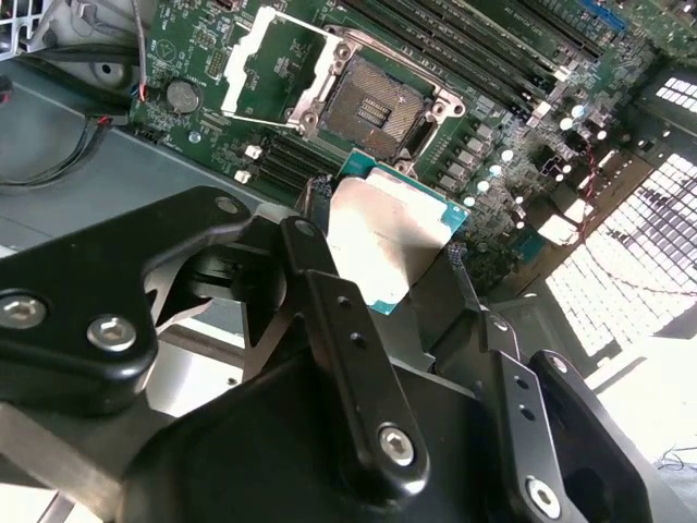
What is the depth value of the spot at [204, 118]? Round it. It's 29 centimeters away.
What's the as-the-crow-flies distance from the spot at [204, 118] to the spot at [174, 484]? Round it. ~28 centimeters
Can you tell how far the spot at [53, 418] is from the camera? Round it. I'd estimate 6 centimeters.
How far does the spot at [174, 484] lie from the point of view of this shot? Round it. About 5 centimeters.
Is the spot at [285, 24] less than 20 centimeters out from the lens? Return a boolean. False
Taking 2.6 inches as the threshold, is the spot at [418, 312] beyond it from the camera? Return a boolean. True
